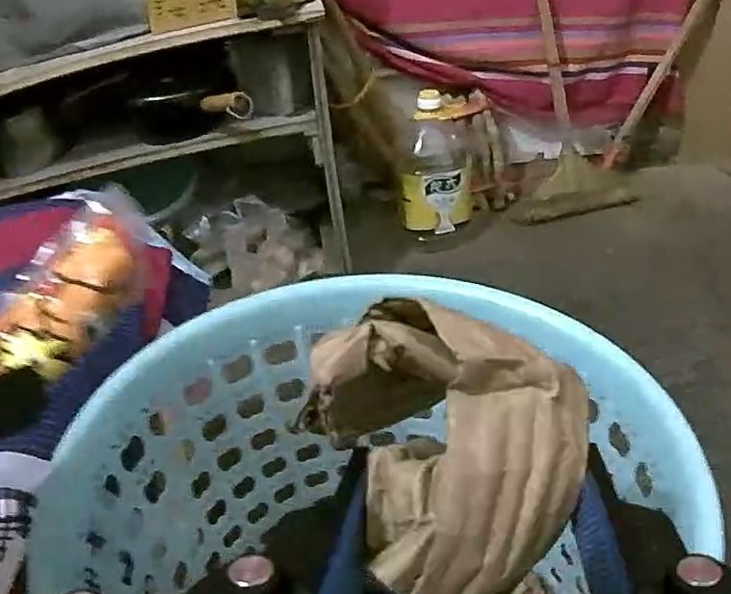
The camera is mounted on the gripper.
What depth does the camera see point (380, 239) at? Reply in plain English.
The camera is separated from point (380, 239) by 130.6cm.

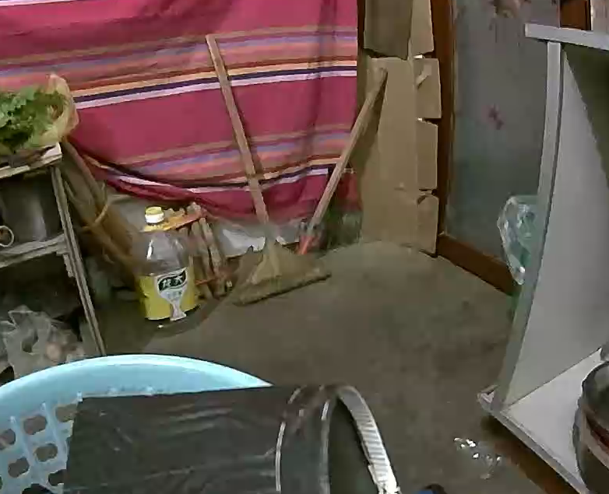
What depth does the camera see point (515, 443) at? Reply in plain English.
The camera is separated from point (515, 443) by 86.0cm.

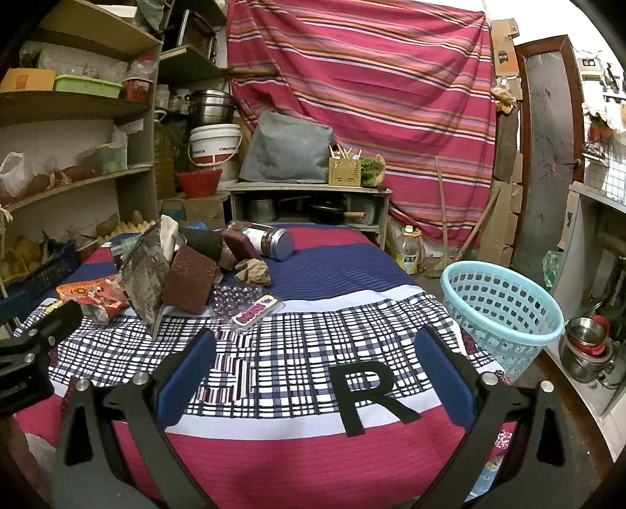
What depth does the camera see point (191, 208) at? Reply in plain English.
The camera is separated from point (191, 208) by 95.3cm.

